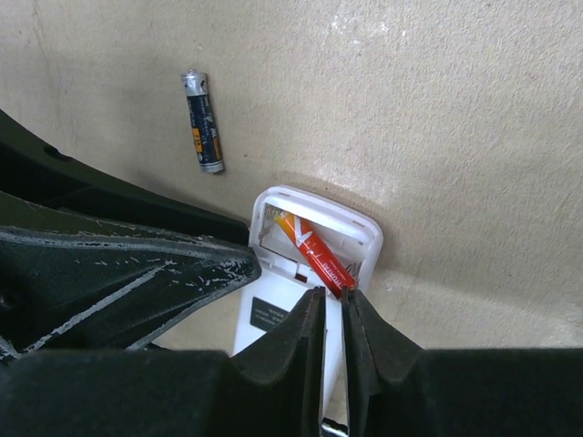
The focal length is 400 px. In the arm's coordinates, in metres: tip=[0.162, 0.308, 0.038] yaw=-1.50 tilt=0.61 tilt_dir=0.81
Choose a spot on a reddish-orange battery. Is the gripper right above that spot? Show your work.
Reddish-orange battery: at (314, 254)
Where the gripper would land: (344, 282)
Gap right in the picture ≈ -0.013 m
Gap up in the picture ≈ 0.010 m
Picture right, in the arm's axes = (cos(yaw), sin(yaw)) = (cos(-1.50), sin(-1.50)) = (0.071, -0.997)
Picture up, in the arm's axes = (-sin(yaw), cos(yaw)) = (0.997, 0.071)
Move = gap right · picture right + gap up · picture up = -0.013 · (0.071, -0.997) + 0.010 · (0.997, 0.071) = (0.009, 0.014) m
Goal = tip + move = (0.162, 0.308) + (0.009, 0.014) = (0.171, 0.322) m
Length of the move = √(0.009² + 0.014²) = 0.017 m
Lined up (within 0.02 m)? 0.017 < 0.02, so yes
